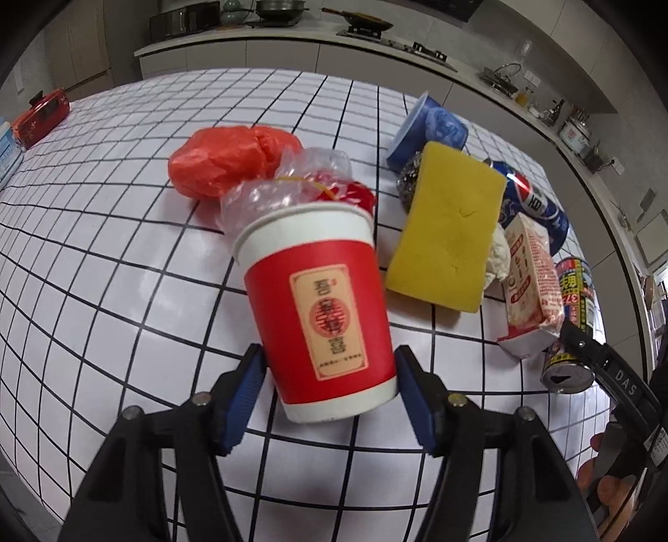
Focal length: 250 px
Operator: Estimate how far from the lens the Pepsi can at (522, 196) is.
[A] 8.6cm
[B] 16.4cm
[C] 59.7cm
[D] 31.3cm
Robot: [B] 16.4cm
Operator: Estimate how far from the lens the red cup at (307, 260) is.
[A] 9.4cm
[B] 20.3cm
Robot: [A] 9.4cm
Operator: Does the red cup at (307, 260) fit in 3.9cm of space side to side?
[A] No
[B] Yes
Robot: [A] No
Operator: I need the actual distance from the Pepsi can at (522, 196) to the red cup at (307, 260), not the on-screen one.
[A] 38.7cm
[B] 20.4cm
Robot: [B] 20.4cm
